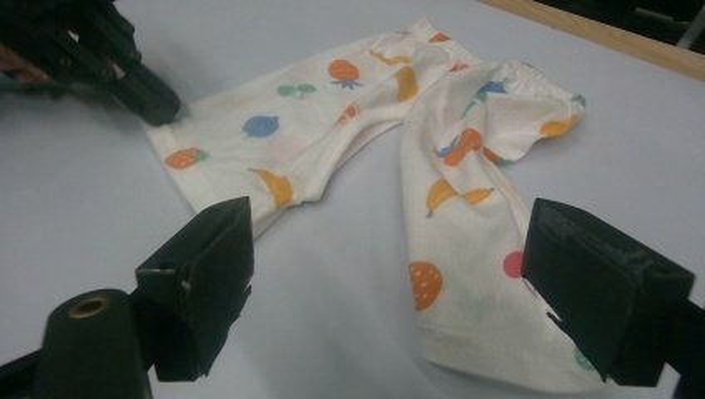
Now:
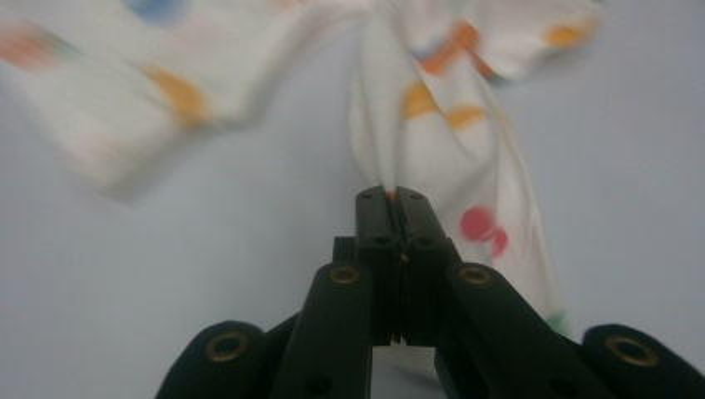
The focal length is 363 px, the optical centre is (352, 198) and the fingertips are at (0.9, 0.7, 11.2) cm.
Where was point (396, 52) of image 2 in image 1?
[421, 156]
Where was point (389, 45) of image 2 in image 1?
[416, 152]
